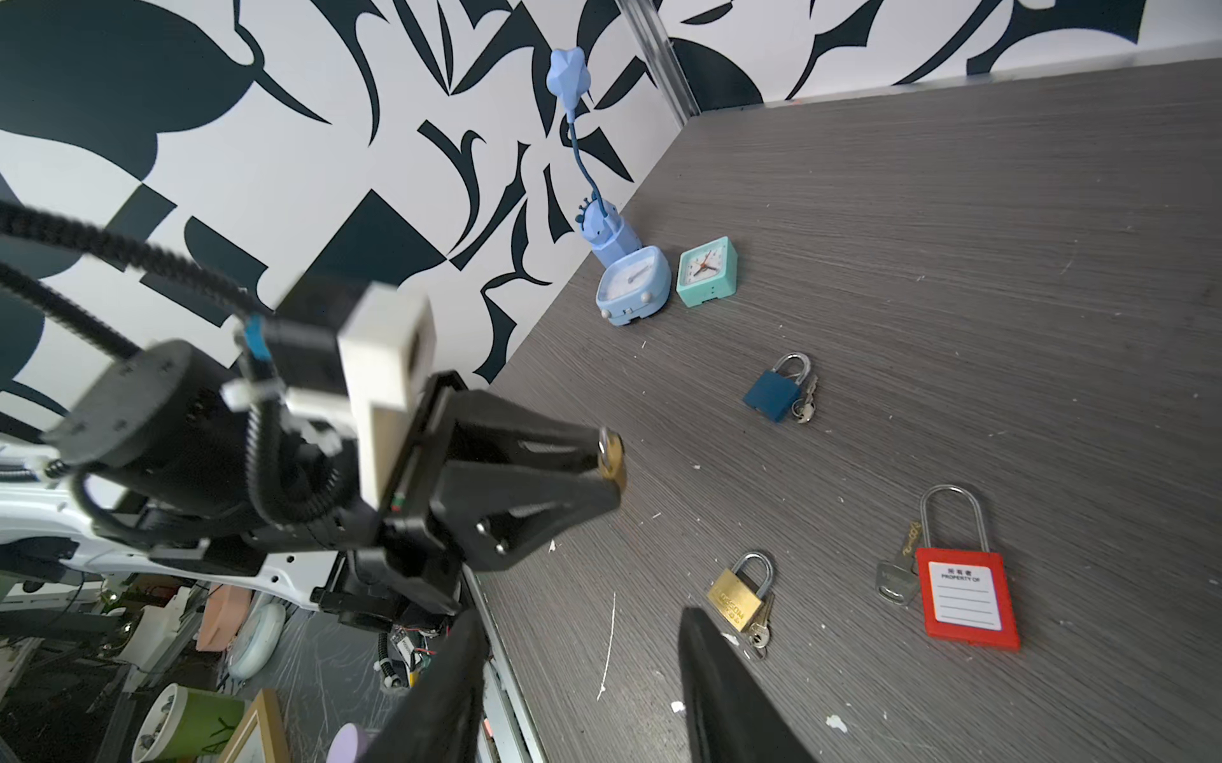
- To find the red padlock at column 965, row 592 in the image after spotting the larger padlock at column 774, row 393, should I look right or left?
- Right.
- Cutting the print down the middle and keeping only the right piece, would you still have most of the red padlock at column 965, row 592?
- Yes.
